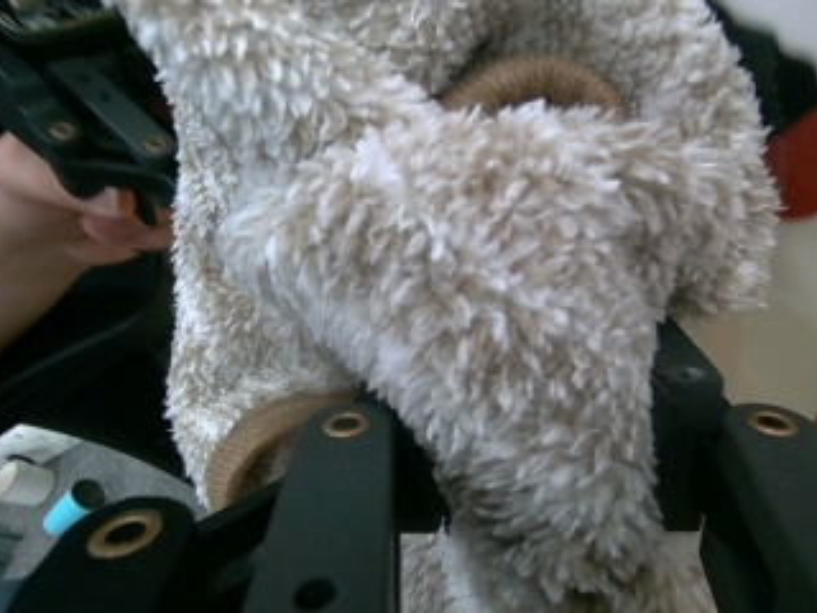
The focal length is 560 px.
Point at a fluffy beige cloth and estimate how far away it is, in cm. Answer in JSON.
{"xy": [442, 254], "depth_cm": 7.3}
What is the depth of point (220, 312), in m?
0.097
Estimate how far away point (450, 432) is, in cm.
7.5
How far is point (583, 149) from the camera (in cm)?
7.6
